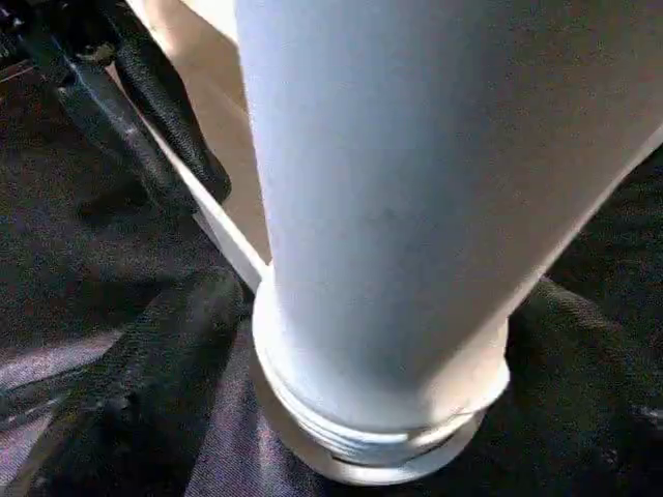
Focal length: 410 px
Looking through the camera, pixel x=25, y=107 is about 277 mm away.
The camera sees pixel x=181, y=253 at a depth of 218 mm.
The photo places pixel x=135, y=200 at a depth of 238 mm.
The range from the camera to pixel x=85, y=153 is 257 mm.
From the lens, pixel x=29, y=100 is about 280 mm away.
